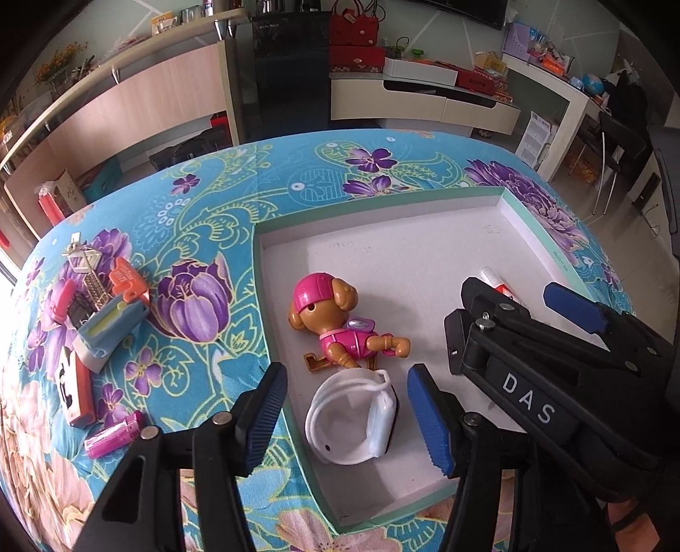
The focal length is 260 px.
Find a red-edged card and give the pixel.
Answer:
(77,387)

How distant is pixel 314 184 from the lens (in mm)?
278

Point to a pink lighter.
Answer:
(113,435)

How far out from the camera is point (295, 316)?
17.1cm

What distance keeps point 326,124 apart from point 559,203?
1.130m

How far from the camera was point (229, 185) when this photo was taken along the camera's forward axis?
27.2 centimetres

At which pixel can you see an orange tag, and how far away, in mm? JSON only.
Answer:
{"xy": [128, 280], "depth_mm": 182}

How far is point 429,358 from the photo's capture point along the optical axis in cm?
18.0

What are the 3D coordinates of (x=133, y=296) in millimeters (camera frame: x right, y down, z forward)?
(-187, -3, 175)

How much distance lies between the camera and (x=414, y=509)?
104 millimetres

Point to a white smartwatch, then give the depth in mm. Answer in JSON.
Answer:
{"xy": [353, 421], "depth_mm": 157}

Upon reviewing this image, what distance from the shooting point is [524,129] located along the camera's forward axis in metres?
1.364

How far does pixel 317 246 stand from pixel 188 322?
0.131 m

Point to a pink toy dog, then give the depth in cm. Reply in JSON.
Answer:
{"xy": [340, 327], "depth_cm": 16.6}

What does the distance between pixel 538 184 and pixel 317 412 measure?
483 millimetres

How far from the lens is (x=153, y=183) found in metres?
0.284

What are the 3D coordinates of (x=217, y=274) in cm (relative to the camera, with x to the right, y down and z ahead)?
(-11.5, -2.3, 21.4)

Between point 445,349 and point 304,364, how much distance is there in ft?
0.339

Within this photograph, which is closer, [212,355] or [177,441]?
[177,441]

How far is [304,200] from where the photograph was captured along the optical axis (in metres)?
0.265

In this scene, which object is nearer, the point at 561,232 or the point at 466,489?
the point at 466,489

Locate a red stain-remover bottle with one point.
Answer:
(495,280)

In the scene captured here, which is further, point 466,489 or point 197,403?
point 197,403
